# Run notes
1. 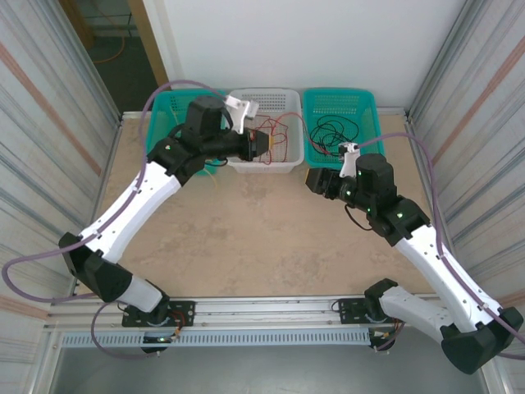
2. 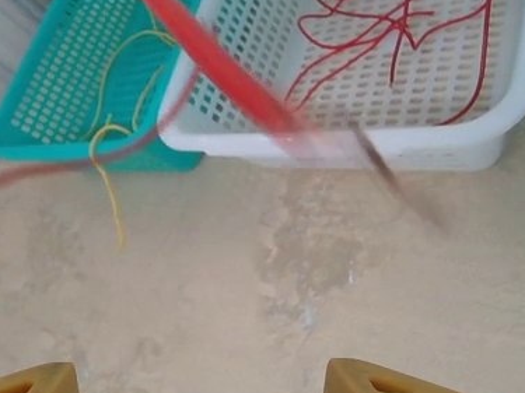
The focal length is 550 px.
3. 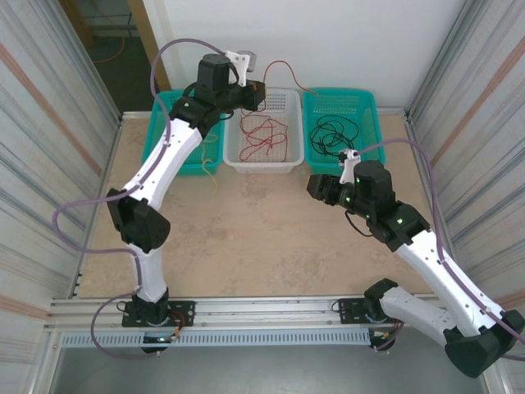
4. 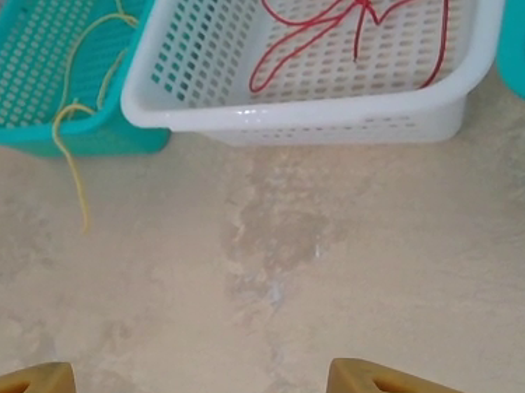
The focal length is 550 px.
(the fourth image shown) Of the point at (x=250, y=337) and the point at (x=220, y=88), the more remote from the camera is the point at (x=220, y=88).
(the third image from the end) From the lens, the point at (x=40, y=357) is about 530 millimeters away.
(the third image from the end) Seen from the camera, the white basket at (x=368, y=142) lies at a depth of 327 millimeters.
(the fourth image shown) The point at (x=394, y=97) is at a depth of 305 millimeters.
